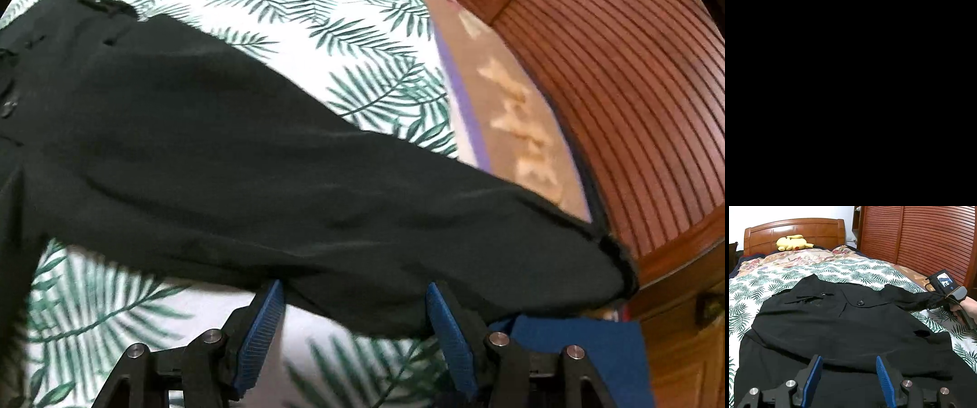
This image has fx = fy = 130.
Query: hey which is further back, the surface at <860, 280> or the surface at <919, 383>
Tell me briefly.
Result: The surface at <860, 280>, by depth.
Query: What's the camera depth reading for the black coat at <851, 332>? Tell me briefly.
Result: Roughly 30.5 cm.
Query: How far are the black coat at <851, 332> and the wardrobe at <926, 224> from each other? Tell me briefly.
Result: ~98.8 cm
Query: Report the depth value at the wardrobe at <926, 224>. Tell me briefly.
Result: Approximately 73.3 cm.
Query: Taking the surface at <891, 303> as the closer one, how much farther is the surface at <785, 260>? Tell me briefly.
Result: Roughly 75.8 cm.
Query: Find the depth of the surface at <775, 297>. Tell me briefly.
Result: 41.0 cm.
